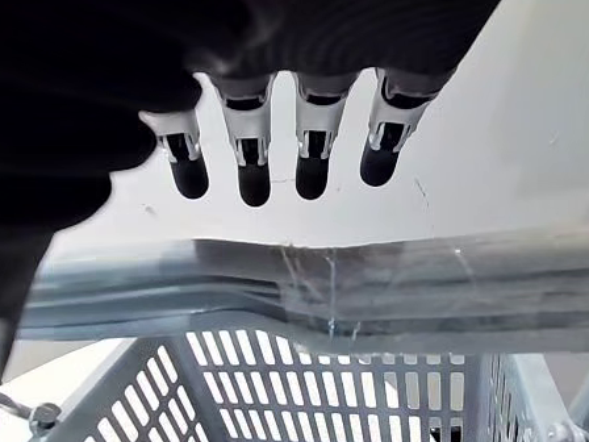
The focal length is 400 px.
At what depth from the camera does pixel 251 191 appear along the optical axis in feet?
0.626

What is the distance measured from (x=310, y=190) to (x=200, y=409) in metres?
0.257

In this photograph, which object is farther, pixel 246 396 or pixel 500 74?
pixel 500 74

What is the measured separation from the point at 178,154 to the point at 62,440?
19.6 centimetres

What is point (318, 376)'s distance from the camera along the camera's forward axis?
12.70 inches

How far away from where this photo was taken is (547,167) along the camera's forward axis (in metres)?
0.484

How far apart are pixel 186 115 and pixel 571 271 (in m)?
0.121

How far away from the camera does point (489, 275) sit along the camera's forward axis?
0.368 feet

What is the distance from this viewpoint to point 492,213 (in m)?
0.505

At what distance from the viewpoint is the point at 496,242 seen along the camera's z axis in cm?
11.3

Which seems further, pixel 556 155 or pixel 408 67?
pixel 556 155

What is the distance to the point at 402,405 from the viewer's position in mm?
319

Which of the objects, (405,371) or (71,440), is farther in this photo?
(405,371)

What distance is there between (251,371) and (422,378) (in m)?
0.136

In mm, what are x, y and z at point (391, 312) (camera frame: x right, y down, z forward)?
(27, 26, 115)

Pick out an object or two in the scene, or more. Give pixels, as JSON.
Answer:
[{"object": "grey handle", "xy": [370, 295]}]

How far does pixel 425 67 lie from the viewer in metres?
0.088

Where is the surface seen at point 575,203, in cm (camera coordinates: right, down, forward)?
(32.2, -1.9, 49.7)
